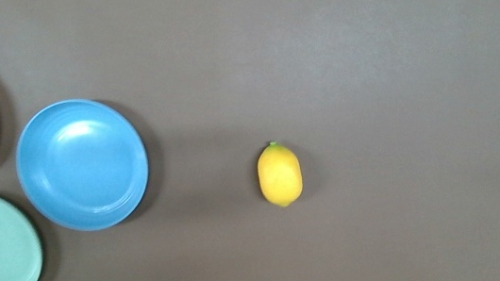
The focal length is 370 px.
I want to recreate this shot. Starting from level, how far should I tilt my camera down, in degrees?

82 degrees

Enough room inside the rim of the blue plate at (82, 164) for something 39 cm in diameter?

No

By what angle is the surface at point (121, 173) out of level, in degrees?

2 degrees

